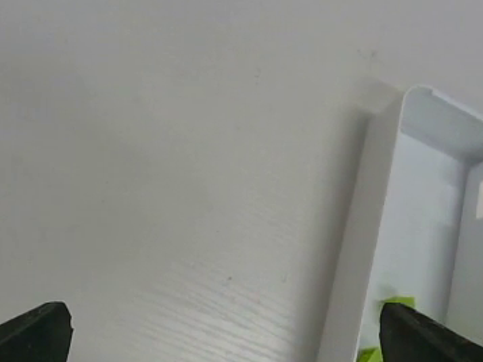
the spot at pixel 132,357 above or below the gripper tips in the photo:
below
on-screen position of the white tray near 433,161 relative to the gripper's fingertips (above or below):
above
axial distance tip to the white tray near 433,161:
20.0cm
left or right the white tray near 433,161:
right
